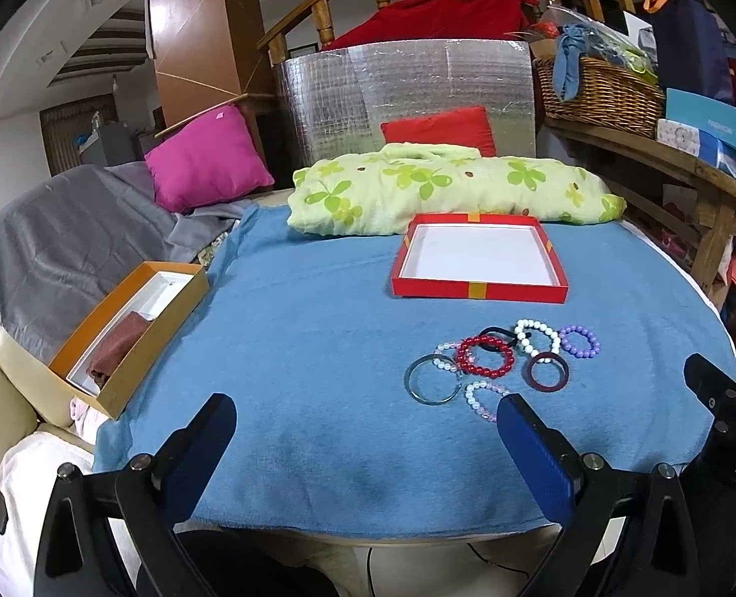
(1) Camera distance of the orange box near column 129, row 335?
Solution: 42.5cm.
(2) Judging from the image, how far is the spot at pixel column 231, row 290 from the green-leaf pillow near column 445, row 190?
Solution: 48.9cm.
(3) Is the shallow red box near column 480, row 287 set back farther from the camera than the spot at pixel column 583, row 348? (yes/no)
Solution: Yes.
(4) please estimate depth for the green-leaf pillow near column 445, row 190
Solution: 60.8cm.
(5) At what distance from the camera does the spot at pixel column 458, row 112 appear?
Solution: 99.1cm.
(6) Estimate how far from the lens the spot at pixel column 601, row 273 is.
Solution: 43.2cm.
